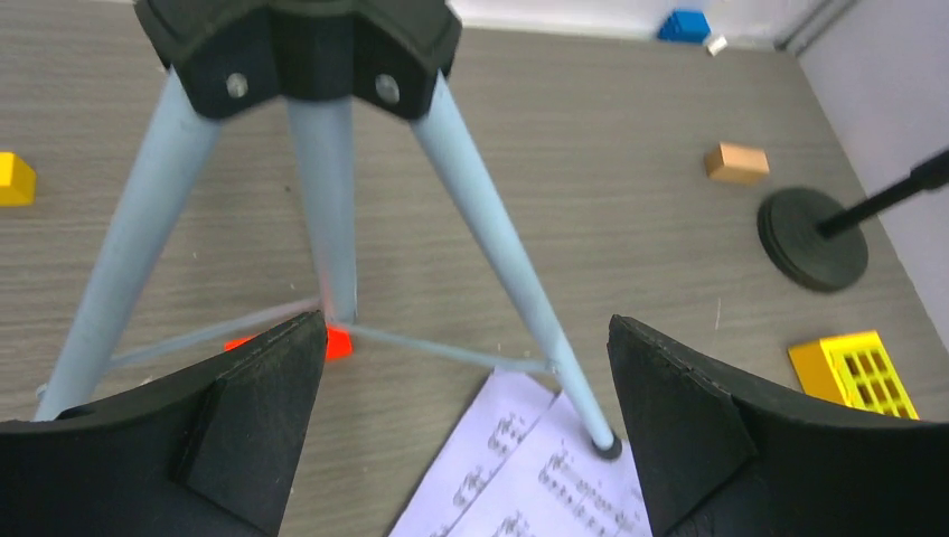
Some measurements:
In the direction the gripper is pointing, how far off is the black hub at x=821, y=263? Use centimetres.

20.3cm

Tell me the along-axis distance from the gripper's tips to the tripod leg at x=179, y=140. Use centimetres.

0.8cm

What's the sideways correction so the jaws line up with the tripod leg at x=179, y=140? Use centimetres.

left: 6.2cm

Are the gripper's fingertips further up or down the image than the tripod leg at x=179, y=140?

down

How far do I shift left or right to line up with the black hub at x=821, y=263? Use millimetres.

right: 321mm

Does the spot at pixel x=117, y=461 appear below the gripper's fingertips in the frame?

yes

